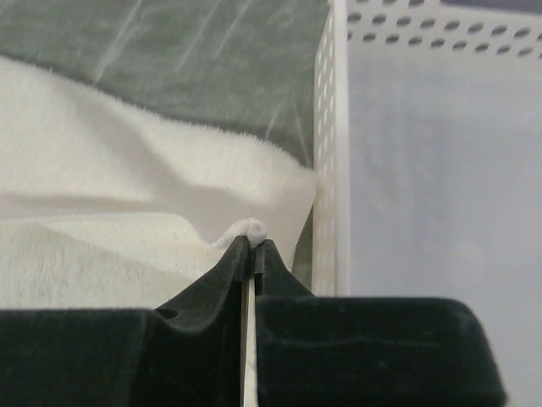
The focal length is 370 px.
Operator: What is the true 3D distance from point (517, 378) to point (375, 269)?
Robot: It comes to 10.8 cm.
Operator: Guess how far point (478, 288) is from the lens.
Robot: Somewhere near 22.8 cm.
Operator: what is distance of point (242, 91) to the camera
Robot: 23.5 cm.
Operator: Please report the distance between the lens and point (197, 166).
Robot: Maybe 21.8 cm.
